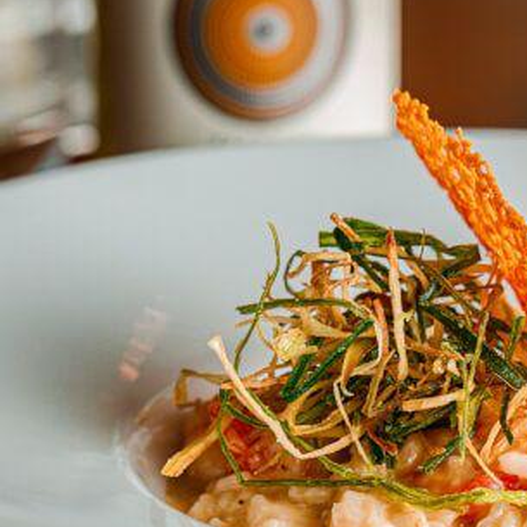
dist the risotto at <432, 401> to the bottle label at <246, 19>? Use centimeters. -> 26.5 centimeters.
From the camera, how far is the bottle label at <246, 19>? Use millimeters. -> 804 millimeters.
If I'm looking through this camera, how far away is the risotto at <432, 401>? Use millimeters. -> 563 millimeters.
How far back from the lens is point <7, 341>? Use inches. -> 23.7 inches.
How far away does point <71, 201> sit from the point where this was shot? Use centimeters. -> 65.9 centimeters.
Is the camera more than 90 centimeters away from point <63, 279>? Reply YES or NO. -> NO.
